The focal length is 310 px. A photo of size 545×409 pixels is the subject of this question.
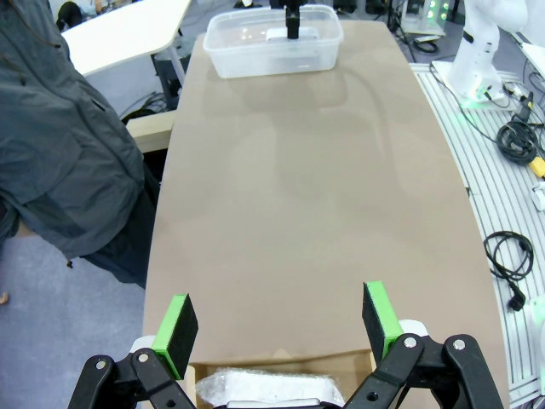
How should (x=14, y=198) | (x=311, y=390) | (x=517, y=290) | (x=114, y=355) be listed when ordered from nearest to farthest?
1. (x=311, y=390)
2. (x=14, y=198)
3. (x=517, y=290)
4. (x=114, y=355)

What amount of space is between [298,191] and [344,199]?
0.083 m

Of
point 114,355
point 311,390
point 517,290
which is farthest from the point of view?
point 114,355

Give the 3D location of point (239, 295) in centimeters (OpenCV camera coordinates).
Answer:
(-5.6, 13.4, 47.2)

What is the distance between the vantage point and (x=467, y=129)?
0.762 m

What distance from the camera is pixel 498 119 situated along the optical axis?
774 mm

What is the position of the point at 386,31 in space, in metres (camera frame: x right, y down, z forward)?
(0.338, -0.543, 0.797)

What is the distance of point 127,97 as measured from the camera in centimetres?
216.1

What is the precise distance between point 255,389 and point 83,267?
1580 millimetres

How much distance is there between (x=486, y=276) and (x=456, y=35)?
2945 millimetres

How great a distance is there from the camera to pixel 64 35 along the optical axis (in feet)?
3.736

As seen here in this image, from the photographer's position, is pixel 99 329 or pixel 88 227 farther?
pixel 99 329

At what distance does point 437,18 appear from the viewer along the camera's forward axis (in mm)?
2266

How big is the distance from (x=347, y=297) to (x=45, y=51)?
67.7 cm

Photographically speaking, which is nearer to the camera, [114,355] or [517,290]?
[517,290]

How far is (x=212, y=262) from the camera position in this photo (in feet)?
1.643

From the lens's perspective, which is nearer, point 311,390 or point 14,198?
point 311,390

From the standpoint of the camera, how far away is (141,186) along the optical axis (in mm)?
711

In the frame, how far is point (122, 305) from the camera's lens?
4.541ft

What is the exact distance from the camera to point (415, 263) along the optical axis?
46.8cm

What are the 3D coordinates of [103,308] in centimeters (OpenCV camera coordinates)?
(-89.0, 51.2, 137.7)

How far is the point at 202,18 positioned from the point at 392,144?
2.823 metres

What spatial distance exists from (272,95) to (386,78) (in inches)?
11.31
